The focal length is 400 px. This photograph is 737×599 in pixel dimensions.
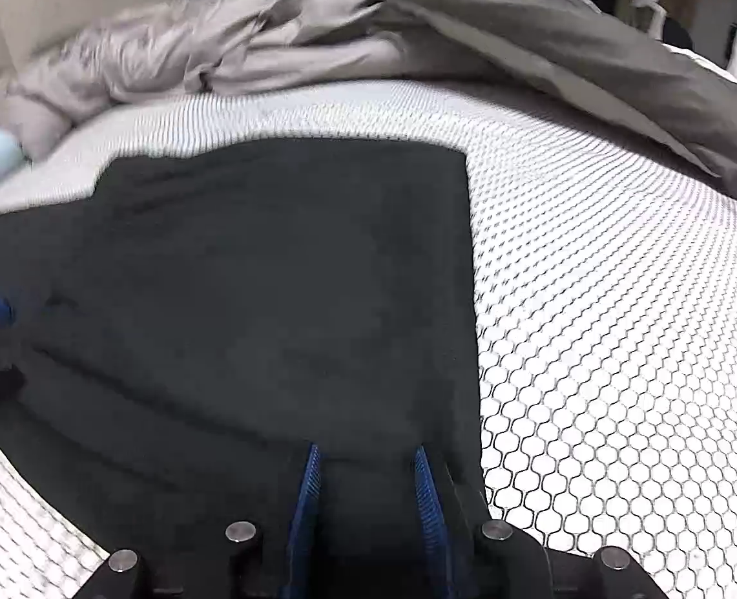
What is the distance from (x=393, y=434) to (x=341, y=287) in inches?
2.74

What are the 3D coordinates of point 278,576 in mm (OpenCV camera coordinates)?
(-17, 50, 57)

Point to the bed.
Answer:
(350, 11)

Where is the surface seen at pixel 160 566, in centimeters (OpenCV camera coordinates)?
(-4.1, 5.0, 5.5)

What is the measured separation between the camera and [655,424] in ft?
0.42

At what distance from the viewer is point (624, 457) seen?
0.392ft

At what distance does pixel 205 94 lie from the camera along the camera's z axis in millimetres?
584

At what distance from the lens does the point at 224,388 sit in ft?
0.43

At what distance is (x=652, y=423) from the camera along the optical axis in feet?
0.42

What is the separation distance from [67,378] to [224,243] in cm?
10.0

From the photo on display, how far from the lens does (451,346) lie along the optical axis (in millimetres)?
145

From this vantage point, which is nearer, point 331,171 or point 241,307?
point 241,307

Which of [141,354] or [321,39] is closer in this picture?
[141,354]

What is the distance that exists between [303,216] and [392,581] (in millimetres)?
169

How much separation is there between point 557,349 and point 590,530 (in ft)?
0.26

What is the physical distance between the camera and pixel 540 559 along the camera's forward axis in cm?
5.7

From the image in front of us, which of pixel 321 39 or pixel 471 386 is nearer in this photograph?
pixel 471 386

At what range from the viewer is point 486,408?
140mm
